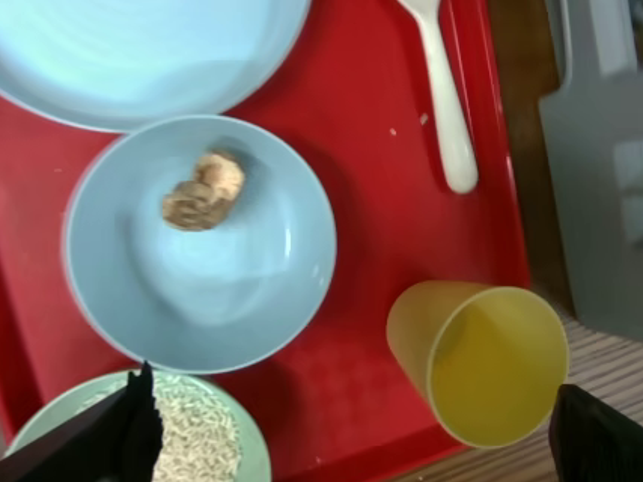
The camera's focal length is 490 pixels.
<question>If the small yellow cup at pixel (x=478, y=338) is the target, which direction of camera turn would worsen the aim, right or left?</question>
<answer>Left.</answer>
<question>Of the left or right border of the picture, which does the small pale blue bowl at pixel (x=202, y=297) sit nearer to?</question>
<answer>Left.</answer>
